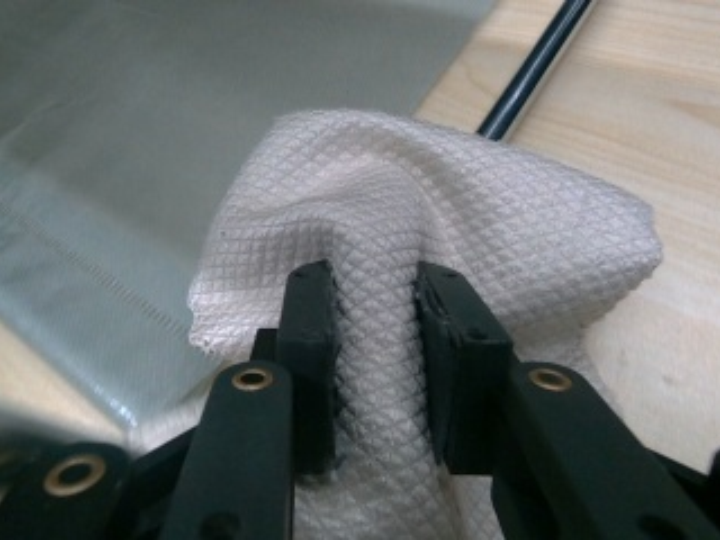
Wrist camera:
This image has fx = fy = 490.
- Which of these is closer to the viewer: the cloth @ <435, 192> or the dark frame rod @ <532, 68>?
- the cloth
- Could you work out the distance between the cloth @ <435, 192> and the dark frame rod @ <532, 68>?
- Around 8.8 centimeters.
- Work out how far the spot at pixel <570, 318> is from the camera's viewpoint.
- 9.9 centimeters, roughly.
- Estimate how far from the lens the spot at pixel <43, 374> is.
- The depth is 13.7 centimeters.
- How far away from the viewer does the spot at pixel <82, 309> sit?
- It's roughly 14.6 centimeters from the lens.
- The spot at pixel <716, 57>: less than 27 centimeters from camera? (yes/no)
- yes
